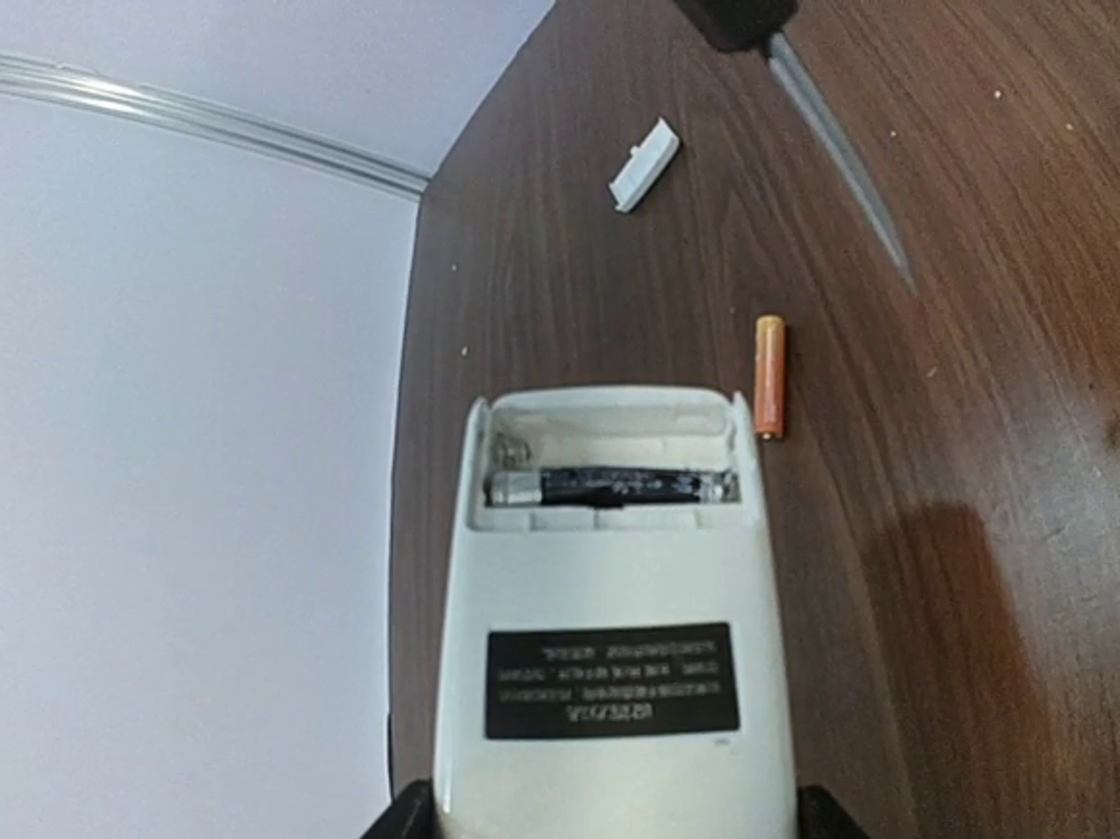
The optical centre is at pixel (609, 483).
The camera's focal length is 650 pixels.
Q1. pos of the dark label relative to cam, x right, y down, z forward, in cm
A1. (0.0, 2.9, 9.1)

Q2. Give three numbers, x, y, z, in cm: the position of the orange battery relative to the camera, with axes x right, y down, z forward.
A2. (5.8, -5.5, 22.3)

